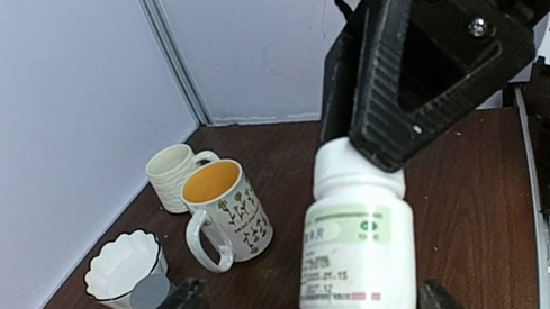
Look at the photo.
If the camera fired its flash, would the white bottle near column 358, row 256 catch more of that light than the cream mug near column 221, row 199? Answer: yes
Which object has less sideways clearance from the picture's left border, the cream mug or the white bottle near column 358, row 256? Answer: the cream mug
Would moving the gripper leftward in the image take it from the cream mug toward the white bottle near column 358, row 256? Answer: no
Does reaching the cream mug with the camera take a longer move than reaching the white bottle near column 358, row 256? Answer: yes
